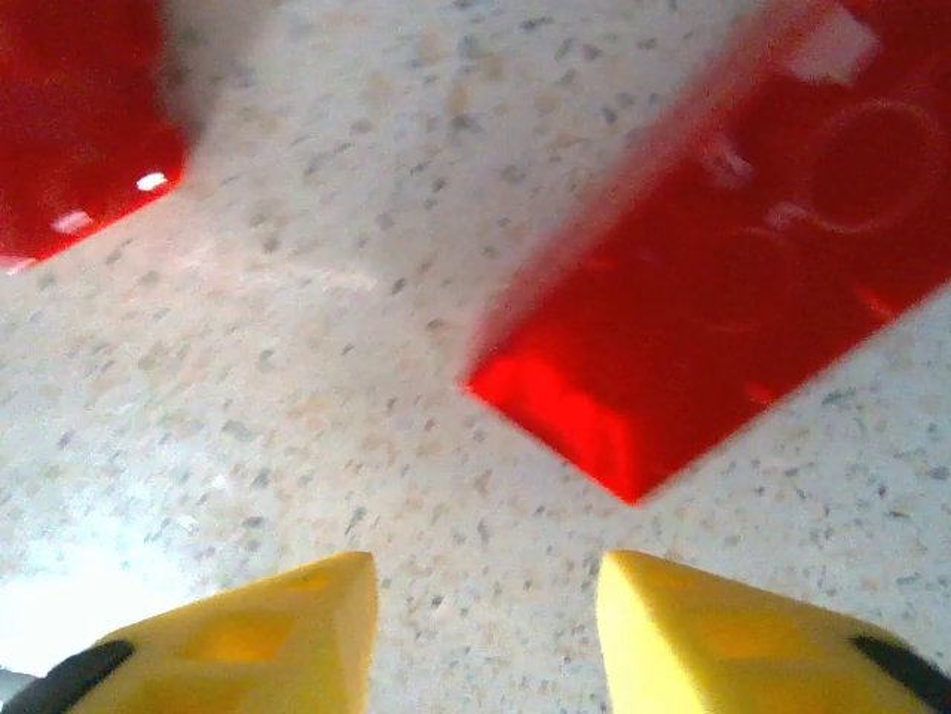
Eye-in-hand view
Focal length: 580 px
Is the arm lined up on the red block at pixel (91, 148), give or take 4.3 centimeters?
no
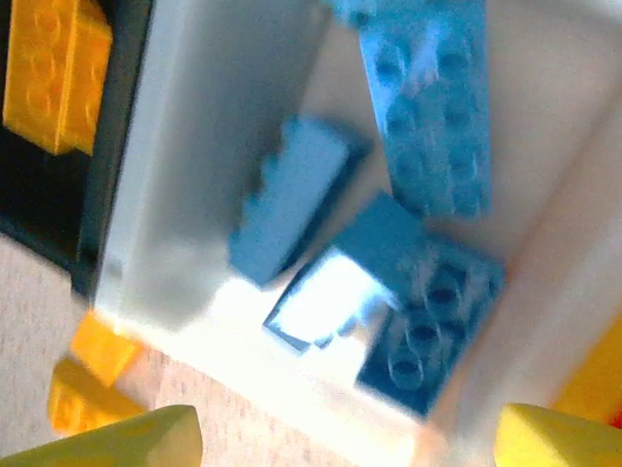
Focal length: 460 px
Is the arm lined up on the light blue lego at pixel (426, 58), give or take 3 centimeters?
no
